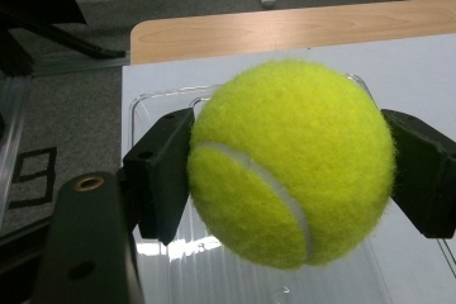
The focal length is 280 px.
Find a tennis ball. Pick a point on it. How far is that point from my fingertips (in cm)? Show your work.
Where the fingertips would meet: pixel (280, 140), depth: about 10.8 cm
Tennis ball: pixel (291, 162), depth: about 7.5 cm
Ahead = object depth - fingertip depth = 7.5 - 10.8 = -3.3 cm
Right of the fingertips: about 0.2 cm
Down from the fingertips: about 0.8 cm
Distance = sqrt(ahead^2 + right^2 + down^2) = sqrt((-3.3)^2 + 0.2^2 + 0.8^2) = 3.4 cm
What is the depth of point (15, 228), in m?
0.83
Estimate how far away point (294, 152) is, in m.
0.07
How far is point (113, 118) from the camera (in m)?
1.05
